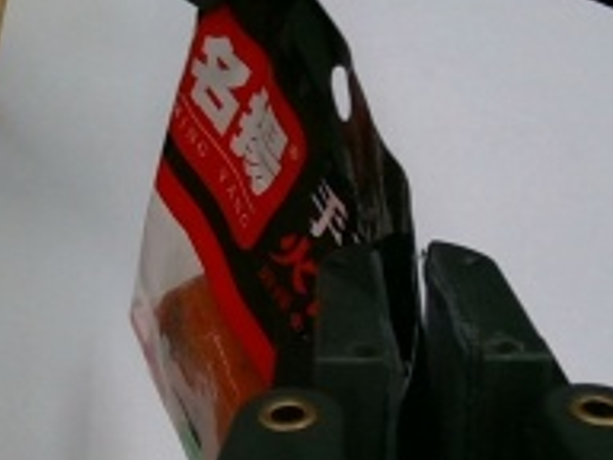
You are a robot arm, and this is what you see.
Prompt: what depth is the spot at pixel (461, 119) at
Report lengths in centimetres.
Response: Somewhere near 41 centimetres.

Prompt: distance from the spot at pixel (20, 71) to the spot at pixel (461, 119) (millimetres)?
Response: Best guess: 246 millimetres.

